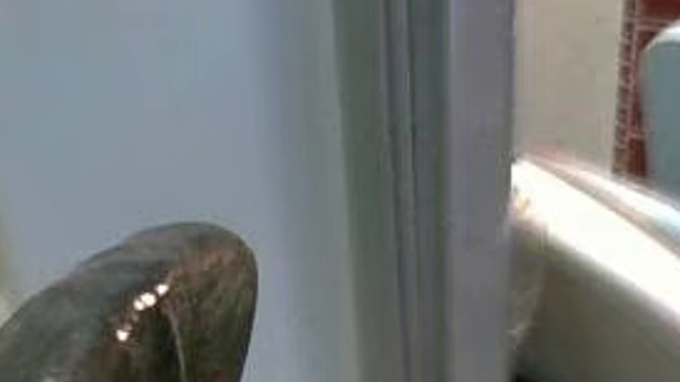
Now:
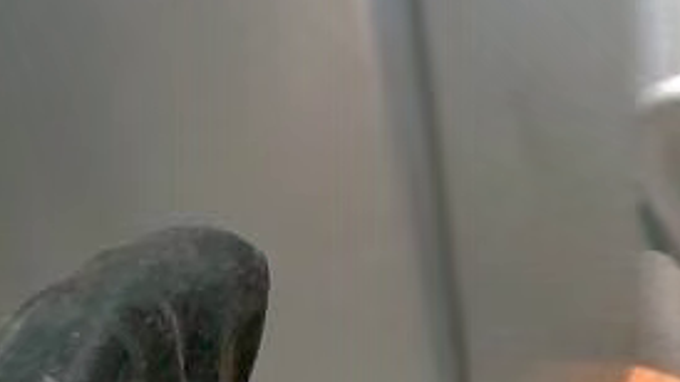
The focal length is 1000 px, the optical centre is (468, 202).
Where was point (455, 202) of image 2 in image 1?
hidden
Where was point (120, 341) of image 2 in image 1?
on the gripper
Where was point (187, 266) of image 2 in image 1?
on the gripper
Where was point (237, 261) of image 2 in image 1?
on the gripper
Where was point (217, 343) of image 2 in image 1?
on the gripper
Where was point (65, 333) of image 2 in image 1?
on the gripper
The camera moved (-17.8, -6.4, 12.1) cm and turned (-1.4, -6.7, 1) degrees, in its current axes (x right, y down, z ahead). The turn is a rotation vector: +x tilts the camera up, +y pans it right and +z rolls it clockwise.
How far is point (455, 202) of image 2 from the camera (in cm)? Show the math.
In image 1: hidden, so can't triangulate
Depth ≈ 54.0 cm
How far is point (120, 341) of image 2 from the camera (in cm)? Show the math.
In image 1: it moves with the camera, so can't triangulate
Depth ≈ 7.1 cm
